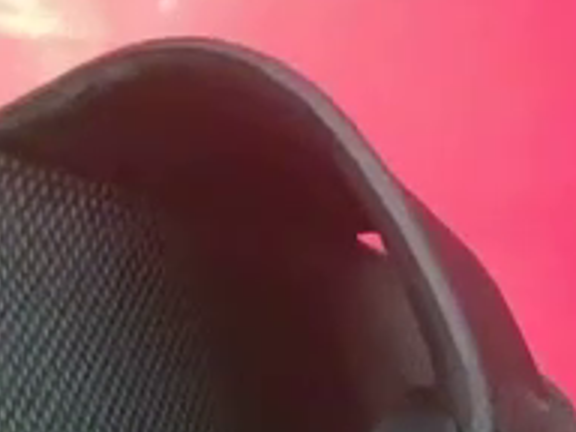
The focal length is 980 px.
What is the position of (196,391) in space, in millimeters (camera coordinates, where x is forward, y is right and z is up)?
(155, -14, -28)

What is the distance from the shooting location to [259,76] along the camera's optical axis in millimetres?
129

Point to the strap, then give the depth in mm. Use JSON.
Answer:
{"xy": [331, 265], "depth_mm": 167}

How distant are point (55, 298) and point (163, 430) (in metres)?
0.026

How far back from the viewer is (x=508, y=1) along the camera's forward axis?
27.4 centimetres

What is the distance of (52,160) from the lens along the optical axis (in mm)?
159

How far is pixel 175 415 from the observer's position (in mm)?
152

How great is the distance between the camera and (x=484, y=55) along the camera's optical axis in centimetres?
26.6

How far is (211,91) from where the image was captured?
143 millimetres

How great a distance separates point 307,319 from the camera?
6.50 inches

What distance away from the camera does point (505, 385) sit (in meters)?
0.094

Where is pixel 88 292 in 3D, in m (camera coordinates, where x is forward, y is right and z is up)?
(0.154, -0.031, -0.012)
